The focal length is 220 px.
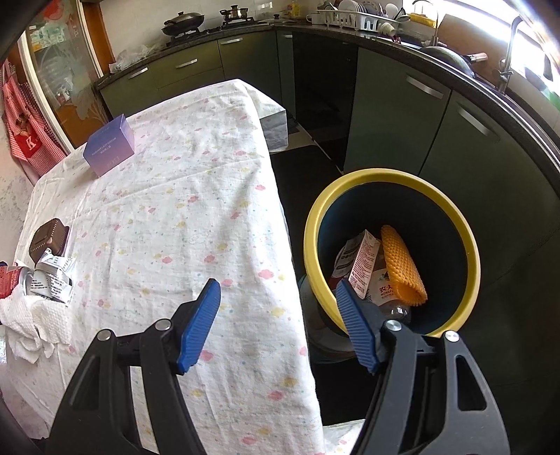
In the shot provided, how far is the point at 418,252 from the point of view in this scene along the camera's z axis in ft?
0.999

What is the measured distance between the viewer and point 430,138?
45.5 cm

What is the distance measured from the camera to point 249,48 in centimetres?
106.2

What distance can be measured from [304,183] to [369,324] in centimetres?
110.1

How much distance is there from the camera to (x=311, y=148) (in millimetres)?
1294

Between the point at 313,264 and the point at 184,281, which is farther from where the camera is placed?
the point at 313,264

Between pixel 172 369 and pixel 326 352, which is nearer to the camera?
pixel 172 369

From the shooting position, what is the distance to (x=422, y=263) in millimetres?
298

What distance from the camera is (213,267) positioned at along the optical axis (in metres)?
0.162

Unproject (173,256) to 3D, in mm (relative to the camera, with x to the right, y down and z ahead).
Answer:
(-91, 23, 171)

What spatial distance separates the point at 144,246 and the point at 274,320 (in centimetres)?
14.0

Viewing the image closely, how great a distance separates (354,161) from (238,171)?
33.59 inches

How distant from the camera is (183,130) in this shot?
28.6 cm

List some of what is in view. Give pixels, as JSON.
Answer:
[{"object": "red checked apron", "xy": [25, 133]}]

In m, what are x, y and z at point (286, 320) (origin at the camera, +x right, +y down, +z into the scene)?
(0.007, 0.061, 0.137)

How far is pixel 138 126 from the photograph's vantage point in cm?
31.5

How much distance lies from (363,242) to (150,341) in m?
0.314

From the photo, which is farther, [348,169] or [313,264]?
[348,169]
